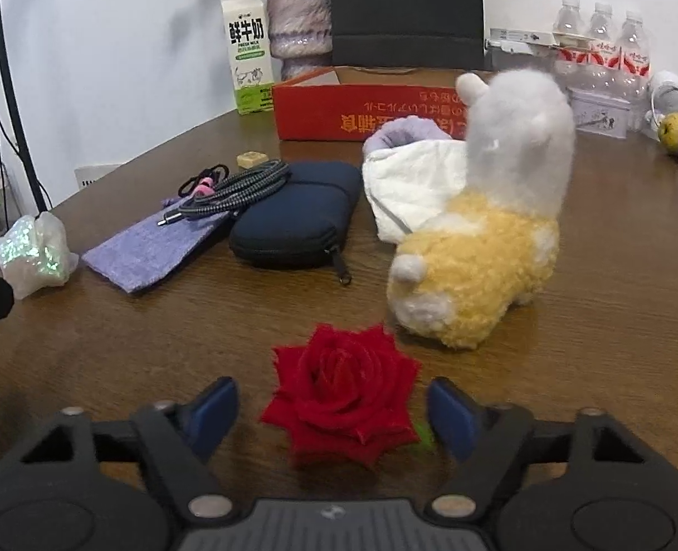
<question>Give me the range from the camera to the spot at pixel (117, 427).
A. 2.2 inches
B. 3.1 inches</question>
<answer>B</answer>
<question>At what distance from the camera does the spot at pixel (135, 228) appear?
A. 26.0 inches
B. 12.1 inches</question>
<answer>B</answer>
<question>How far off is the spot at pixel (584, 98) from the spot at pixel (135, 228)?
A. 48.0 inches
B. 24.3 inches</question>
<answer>B</answer>
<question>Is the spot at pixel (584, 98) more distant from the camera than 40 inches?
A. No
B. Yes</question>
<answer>A</answer>
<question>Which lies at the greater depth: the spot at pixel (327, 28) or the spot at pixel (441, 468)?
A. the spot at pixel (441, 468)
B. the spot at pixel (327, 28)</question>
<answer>B</answer>
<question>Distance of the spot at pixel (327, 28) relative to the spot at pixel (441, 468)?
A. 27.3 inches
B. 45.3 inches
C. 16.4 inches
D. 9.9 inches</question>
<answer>A</answer>
